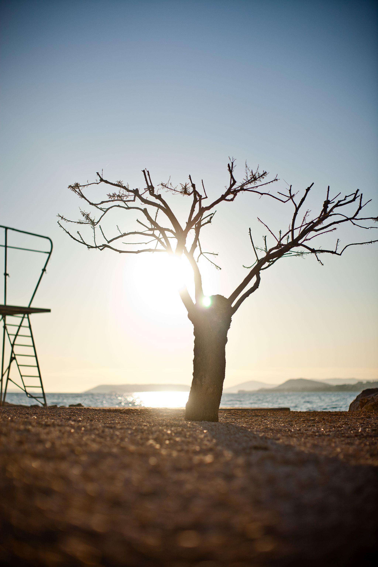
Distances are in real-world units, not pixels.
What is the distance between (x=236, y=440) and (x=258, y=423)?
8.58 ft

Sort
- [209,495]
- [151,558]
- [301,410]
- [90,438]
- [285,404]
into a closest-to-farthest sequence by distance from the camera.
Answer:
[151,558] → [209,495] → [90,438] → [301,410] → [285,404]

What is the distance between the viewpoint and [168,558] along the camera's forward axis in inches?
55.7

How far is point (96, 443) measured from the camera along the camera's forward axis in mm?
3051

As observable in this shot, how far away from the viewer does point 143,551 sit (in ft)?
4.72

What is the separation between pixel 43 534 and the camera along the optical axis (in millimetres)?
1523

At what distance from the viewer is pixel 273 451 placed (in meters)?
3.08

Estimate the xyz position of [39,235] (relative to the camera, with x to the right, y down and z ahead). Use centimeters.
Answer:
(-363, -116, 865)

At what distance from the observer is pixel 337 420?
7309 mm

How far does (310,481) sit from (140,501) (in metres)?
1.06

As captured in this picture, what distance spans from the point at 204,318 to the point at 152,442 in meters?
3.69

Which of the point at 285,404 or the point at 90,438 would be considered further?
the point at 285,404

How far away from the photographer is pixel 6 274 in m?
7.95

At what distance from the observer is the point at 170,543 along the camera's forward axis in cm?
149

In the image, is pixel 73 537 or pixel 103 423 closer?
pixel 73 537

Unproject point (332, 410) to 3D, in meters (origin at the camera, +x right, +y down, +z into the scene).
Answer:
(5.94, 5.25, 14.73)

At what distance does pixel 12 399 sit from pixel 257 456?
52620mm

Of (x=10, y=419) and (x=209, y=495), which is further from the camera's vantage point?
(x=10, y=419)

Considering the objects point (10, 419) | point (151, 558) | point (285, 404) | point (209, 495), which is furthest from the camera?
point (285, 404)

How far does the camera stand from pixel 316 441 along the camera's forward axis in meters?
3.94

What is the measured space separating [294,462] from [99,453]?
145 centimetres

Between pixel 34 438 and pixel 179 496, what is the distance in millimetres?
1738

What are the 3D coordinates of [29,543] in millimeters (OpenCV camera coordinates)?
(-665, 1082, 1484)
